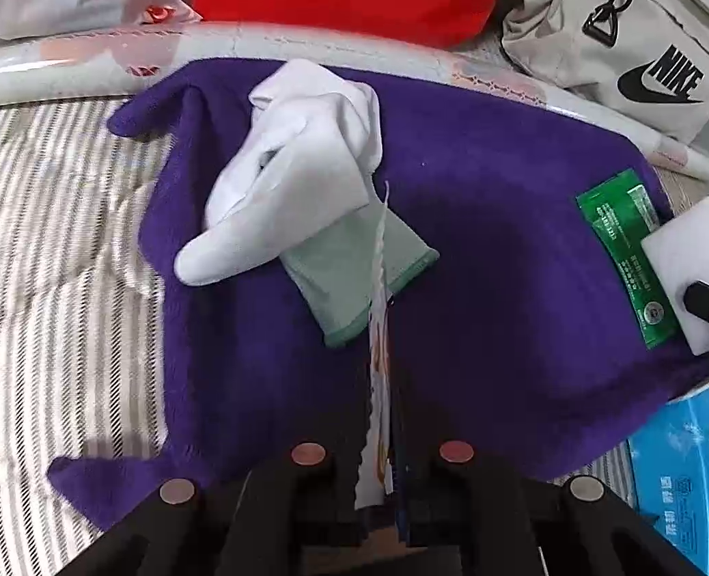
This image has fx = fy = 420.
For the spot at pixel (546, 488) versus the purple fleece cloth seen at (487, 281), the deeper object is the purple fleece cloth seen at (487, 281).
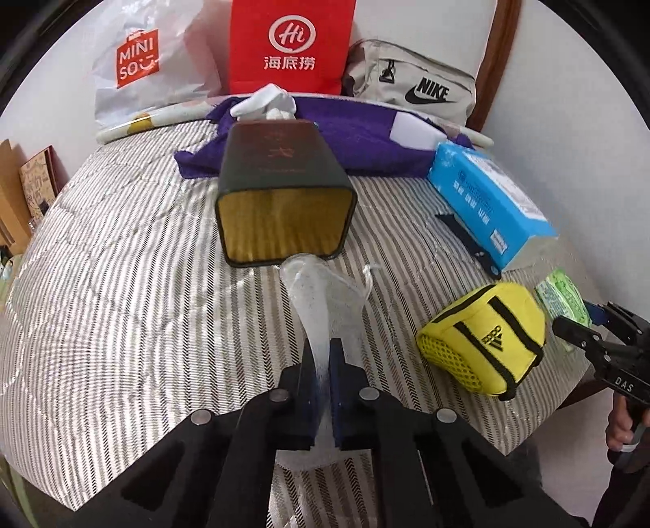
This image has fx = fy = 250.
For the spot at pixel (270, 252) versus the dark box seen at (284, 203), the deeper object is the spot at pixel (270, 252).
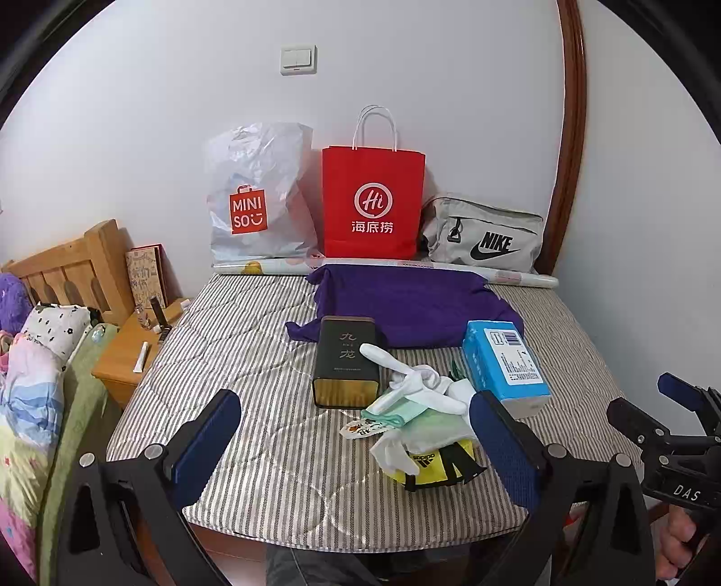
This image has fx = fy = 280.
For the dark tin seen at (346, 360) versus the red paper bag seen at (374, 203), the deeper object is the red paper bag.
